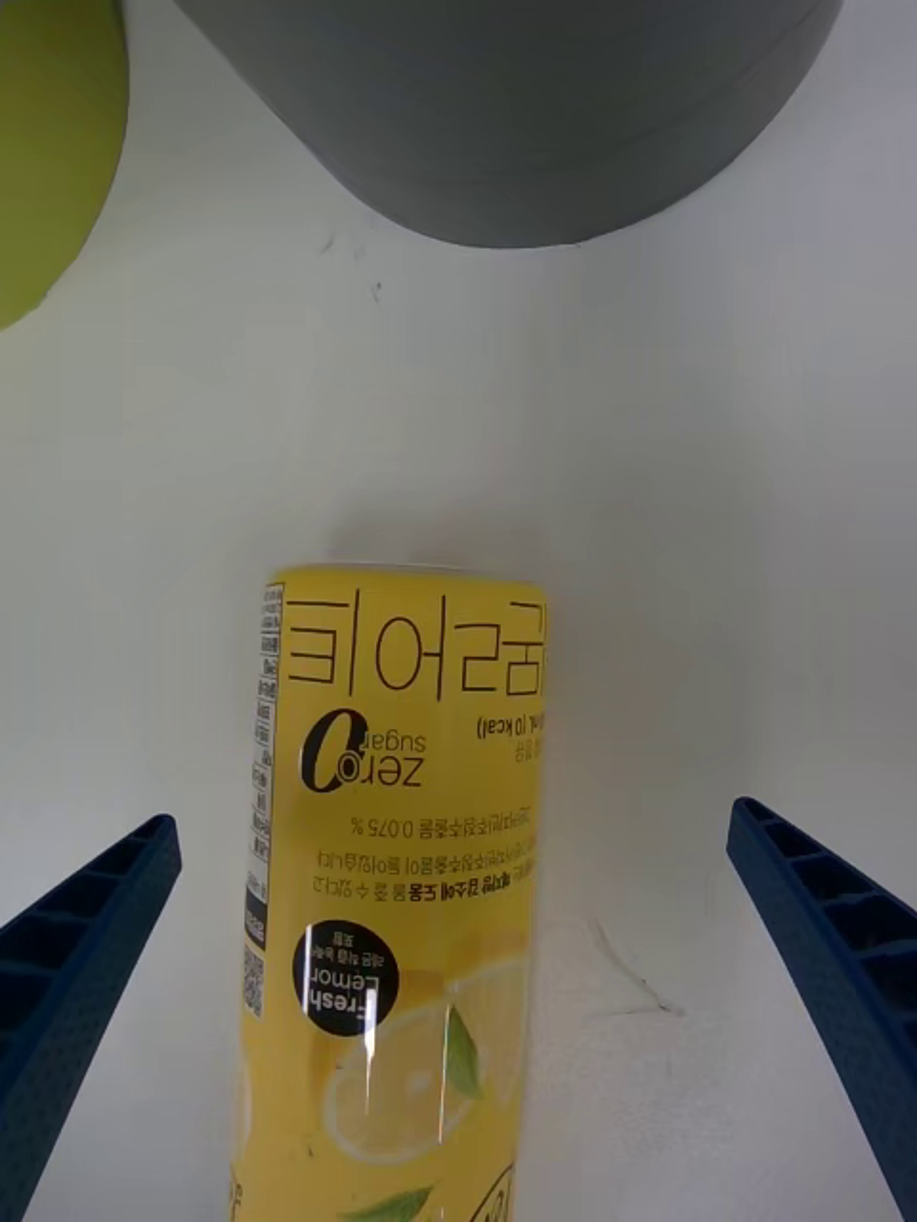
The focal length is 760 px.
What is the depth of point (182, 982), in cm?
22.0
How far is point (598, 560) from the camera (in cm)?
19.5
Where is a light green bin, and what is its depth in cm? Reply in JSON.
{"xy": [48, 144], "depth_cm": 20.9}
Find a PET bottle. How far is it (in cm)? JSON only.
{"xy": [392, 898], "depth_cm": 14.0}
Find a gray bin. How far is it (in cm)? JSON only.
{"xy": [509, 105], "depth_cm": 13.9}
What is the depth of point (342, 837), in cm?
14.1
